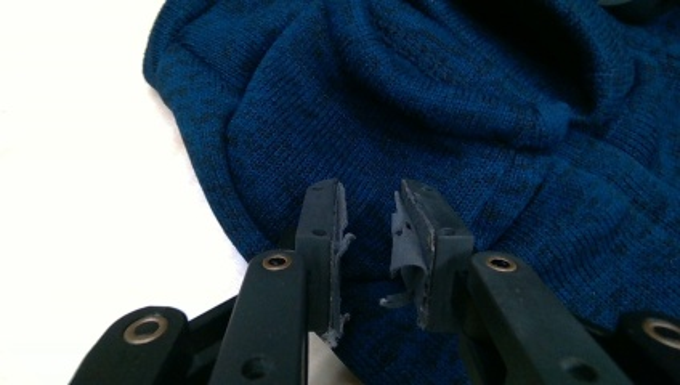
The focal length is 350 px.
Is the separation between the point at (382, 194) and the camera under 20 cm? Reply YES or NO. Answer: YES
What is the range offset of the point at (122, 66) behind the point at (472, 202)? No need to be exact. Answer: 5 cm
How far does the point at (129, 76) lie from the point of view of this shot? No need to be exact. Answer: 14 cm
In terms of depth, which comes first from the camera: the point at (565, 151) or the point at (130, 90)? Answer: the point at (565, 151)
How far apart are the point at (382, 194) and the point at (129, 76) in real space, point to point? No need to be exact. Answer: 12 cm
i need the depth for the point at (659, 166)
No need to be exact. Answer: 12 cm
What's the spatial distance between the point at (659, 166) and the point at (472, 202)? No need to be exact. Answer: 7 cm
